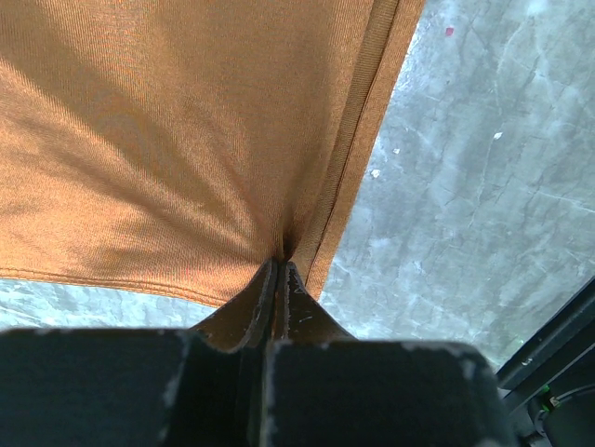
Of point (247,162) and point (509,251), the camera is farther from point (509,251).
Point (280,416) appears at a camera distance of 2.9 cm.
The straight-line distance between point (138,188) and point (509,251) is 16.0 cm.
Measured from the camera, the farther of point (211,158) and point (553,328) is point (553,328).
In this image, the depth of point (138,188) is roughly 14.5 cm.
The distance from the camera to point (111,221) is 15.6 cm.
